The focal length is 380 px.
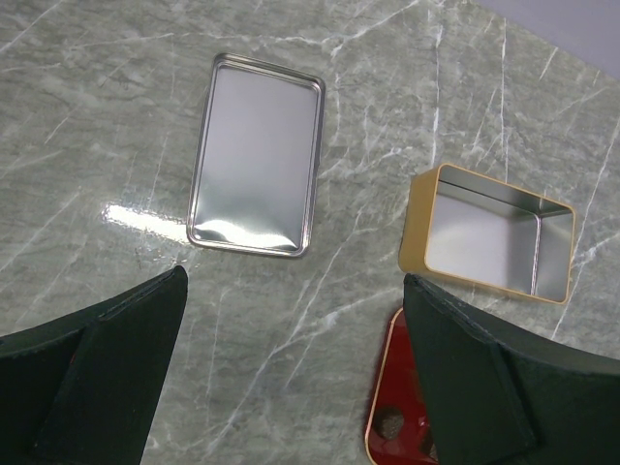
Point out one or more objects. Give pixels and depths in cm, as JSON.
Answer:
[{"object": "table", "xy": [97, 116], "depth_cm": 34.5}, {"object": "lid", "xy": [257, 155], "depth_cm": 38.4}]

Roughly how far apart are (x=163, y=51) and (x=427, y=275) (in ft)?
1.17

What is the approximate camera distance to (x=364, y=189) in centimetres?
41.6

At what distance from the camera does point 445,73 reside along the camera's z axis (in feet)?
1.53

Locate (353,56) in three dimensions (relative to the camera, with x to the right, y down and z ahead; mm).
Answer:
(51, -203, 430)

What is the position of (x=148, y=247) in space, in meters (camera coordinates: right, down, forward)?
(-0.146, 0.011, 0.346)

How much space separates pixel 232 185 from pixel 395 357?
0.25 meters

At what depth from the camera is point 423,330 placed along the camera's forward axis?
0.12 metres

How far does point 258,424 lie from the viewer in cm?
35.8

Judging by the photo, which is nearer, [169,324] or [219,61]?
[169,324]

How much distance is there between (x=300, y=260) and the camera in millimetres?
387

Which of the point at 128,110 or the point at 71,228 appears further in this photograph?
the point at 128,110

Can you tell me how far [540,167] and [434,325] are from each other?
0.48 meters

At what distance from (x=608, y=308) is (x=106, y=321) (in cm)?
61.7

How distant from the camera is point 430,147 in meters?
0.45

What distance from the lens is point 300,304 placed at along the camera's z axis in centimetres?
38.2

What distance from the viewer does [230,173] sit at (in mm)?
374
